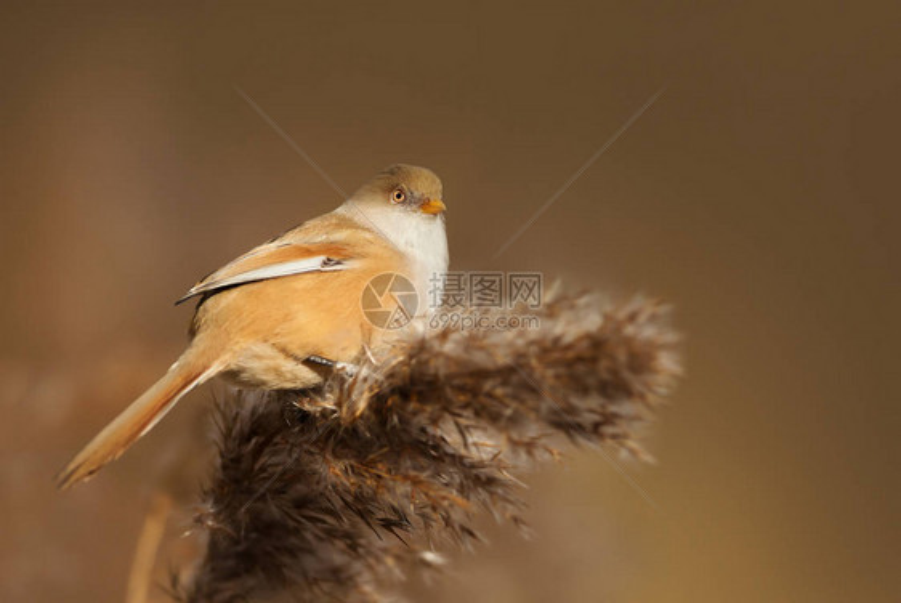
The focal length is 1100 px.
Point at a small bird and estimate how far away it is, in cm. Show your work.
Location: (294, 302)
Edges: (56, 478), (441, 196)
Apparent size = √((441 - 56)² + (478 - 196)²) = 477 px
Physical size ≈ 13.5 cm
Depth = focal length × physical size / apparent size = 1100 × 13.5 / 477 = 31.1 cm
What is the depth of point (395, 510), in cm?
26.0
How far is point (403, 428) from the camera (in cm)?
24.9
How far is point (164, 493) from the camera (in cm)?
28.8
